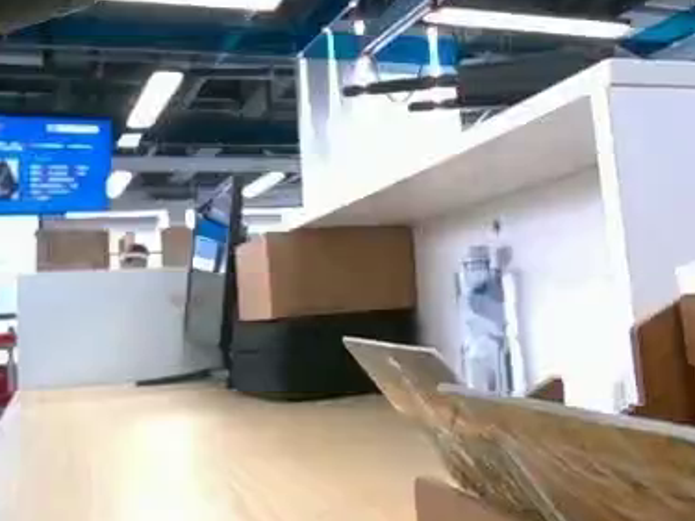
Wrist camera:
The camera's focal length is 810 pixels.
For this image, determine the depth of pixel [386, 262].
Approx. 107.5 centimetres.
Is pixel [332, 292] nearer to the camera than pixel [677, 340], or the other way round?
Pixel [677, 340].
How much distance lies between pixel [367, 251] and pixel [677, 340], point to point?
Approx. 83.9 centimetres.
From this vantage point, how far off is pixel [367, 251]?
Approx. 107.0 centimetres.
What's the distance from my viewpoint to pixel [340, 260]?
Approx. 106.2 centimetres.
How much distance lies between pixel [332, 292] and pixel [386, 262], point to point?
Approx. 8.3 centimetres.
